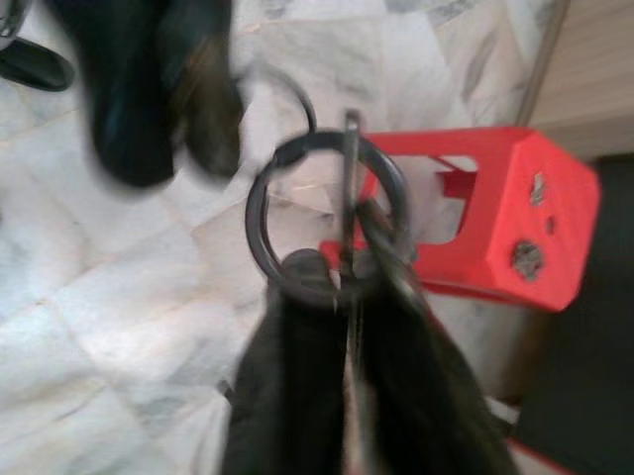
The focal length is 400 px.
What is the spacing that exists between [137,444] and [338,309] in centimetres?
91.2

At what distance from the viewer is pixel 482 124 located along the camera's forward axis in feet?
3.95

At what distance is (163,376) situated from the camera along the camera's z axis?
81.4 centimetres

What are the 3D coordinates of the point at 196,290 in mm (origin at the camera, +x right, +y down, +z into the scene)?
(-252, 122, 835)

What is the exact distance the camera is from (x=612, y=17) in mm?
1076

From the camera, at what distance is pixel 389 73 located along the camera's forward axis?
102.7cm

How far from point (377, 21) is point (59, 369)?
1.03 m

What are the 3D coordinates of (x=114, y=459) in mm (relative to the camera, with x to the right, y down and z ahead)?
(-397, 445, 780)

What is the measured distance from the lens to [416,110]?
1.08 m

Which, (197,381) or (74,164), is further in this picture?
(197,381)

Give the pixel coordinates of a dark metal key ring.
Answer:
[255,212]

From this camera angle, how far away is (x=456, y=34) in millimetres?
1127

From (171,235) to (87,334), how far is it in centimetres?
23.9

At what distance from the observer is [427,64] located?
3.556ft

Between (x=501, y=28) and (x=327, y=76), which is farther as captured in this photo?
(x=501, y=28)

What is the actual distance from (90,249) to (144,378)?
0.28m

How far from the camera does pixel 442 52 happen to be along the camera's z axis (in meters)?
1.11

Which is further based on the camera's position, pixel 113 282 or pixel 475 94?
pixel 475 94
